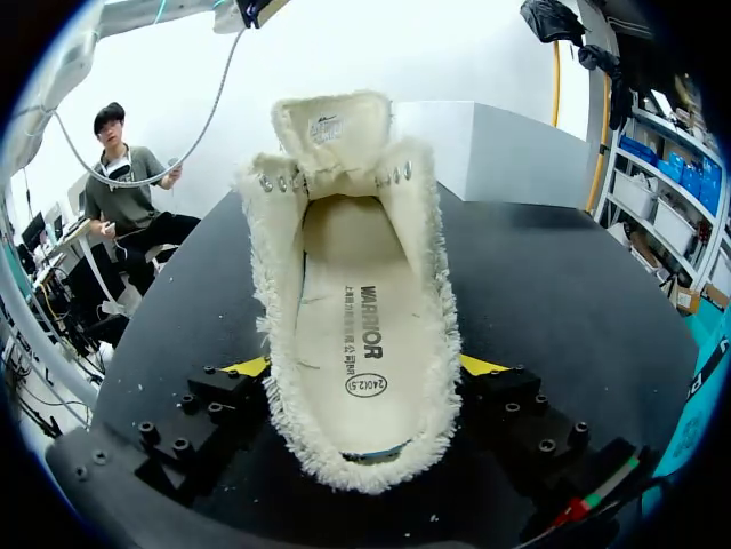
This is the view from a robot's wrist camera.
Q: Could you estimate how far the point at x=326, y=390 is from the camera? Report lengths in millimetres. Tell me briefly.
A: Close to 93 mm.
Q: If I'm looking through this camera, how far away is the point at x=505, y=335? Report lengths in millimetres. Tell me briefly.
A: I'd estimate 135 mm.
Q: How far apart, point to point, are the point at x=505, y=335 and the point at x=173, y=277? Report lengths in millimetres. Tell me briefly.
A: It's about 297 mm.
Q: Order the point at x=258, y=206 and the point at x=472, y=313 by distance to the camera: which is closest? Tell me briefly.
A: The point at x=258, y=206 is in front.
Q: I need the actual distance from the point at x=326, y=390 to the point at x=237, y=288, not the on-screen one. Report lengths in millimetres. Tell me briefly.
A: It's about 125 mm.
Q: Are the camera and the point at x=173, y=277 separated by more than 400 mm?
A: Nope
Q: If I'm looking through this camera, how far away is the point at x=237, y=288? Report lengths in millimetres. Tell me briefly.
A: That's 174 mm.
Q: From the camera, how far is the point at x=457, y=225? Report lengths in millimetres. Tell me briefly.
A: About 249 mm.
